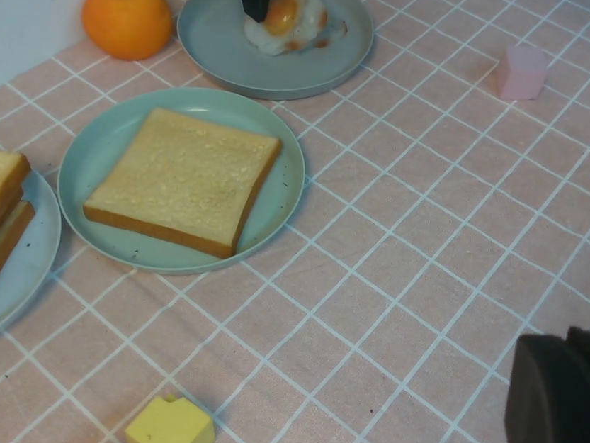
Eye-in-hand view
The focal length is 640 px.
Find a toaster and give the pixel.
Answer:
not found
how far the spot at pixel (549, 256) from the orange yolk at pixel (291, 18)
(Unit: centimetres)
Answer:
31.0 centimetres
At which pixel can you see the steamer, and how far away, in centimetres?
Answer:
no steamer visible
